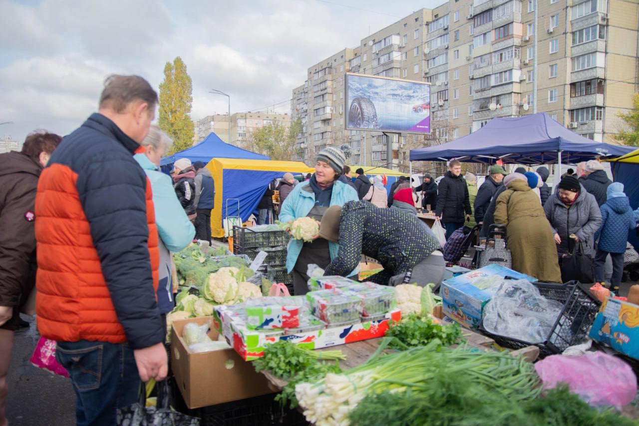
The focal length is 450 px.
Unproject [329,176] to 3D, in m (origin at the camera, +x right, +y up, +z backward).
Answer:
(0.10, 0.34, -4.21)

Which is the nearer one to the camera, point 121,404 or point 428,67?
point 121,404

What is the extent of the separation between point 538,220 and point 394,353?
13.6 feet

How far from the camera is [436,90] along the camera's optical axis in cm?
5412

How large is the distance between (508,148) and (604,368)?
9.31 meters

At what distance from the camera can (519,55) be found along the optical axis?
41594mm

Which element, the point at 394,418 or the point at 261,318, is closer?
the point at 394,418

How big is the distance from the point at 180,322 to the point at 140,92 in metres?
1.77

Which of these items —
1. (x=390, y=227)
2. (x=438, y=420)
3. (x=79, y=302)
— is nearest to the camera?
(x=438, y=420)

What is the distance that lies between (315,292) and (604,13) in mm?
43132

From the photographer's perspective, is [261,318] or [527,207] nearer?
[261,318]

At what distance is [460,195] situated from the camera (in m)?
9.63

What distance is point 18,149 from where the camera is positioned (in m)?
3.24

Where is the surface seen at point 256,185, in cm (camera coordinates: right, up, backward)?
(-194, 84, -1393)

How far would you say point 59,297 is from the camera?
69.0 inches

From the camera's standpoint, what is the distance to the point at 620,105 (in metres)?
37.1

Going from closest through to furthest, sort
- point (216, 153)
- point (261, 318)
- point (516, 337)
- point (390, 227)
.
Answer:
point (261, 318) < point (516, 337) < point (390, 227) < point (216, 153)

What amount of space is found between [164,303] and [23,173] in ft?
4.05

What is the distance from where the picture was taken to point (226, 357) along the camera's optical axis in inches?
99.9

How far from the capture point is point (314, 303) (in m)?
2.49

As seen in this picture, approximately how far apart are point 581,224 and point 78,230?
6.12 m

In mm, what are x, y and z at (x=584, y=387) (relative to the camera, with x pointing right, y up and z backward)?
(1035, -680, -1769)

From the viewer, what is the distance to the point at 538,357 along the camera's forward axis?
2.79 metres
